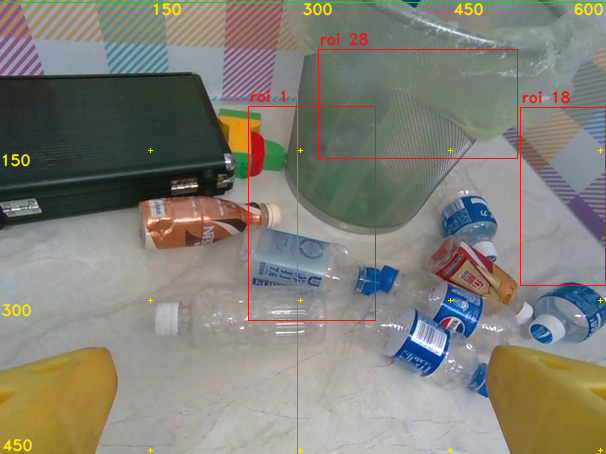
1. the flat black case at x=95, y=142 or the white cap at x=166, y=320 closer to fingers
The white cap
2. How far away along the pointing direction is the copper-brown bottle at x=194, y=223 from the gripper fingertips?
11.6 inches
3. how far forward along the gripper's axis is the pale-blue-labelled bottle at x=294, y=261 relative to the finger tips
10.6 inches
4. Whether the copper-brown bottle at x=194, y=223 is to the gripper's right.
No
